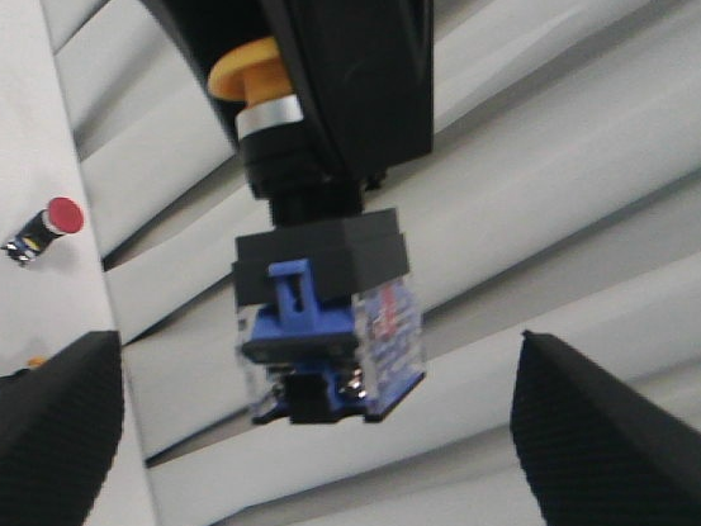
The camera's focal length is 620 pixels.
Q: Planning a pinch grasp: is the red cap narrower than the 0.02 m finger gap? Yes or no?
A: No.
